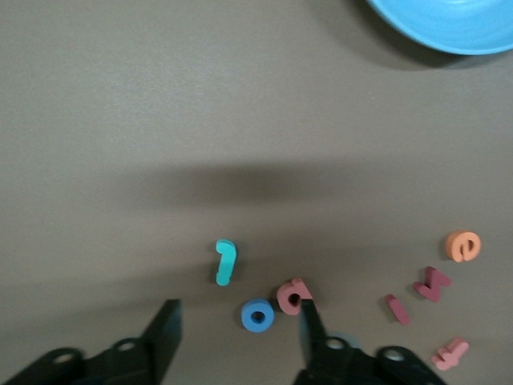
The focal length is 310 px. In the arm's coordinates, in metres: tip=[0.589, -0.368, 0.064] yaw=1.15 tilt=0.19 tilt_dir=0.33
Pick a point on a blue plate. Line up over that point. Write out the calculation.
Blue plate: at (463, 27)
Where the gripper would land: (233, 264)
Error right in the image ≈ 0.161 m
Error up in the image ≈ 0.160 m
Image right, in the arm's axes = (cos(yaw), sin(yaw)) = (cos(1.15), sin(1.15)) = (0.408, 0.913)
Image up, in the arm's axes = (-sin(yaw), cos(yaw)) = (-0.913, 0.408)
Move = error right × image right + error up × image up = 0.161 × (0.408, 0.913) + 0.160 × (-0.913, 0.408) = (-0.080, 0.212) m
Goal = tip + move = (0.589, -0.368) + (-0.080, 0.212) = (0.509, -0.156) m
Length of the move = √((-0.080)² + 0.212²) = 0.227 m
Lined up before the move (within 0.02 m)? 0.227 ≥ 0.02, so no
